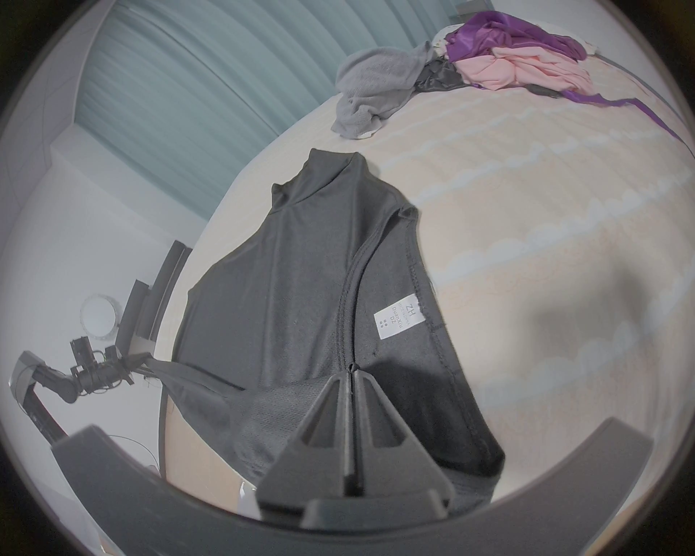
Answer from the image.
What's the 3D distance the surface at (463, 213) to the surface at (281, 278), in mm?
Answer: 183 mm
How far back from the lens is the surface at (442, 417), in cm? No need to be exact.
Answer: 8 cm
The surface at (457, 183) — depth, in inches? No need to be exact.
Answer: 5 in
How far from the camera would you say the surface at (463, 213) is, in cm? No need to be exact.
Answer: 12 cm
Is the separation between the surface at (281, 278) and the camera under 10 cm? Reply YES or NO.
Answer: NO
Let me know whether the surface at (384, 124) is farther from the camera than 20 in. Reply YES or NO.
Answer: NO
